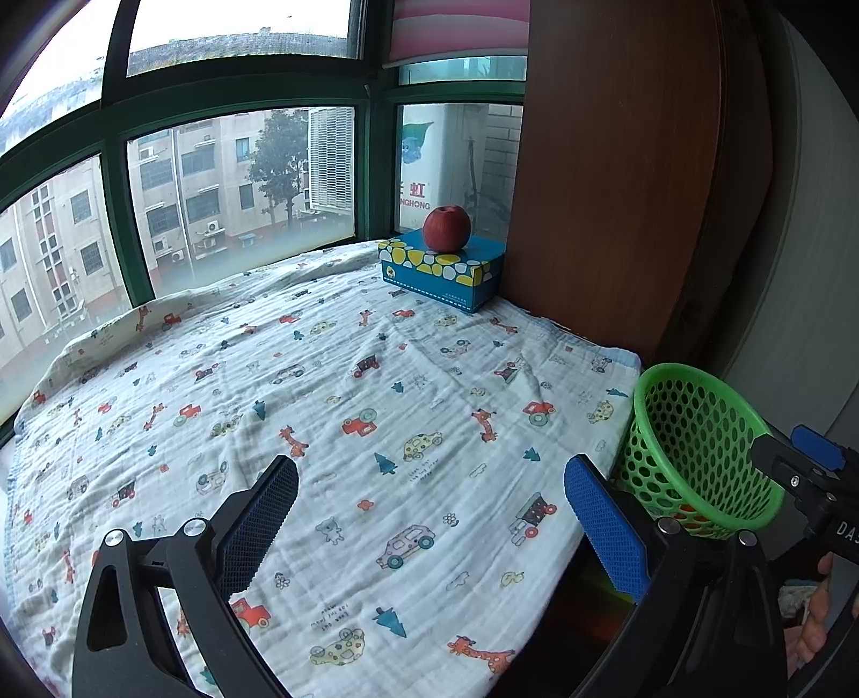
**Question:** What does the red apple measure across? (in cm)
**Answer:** 8.5 centimeters

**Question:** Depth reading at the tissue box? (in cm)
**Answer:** 52.5 centimeters

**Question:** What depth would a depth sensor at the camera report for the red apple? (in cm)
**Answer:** 52.5 centimeters

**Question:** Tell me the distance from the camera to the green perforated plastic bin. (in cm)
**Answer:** 40.9 centimeters

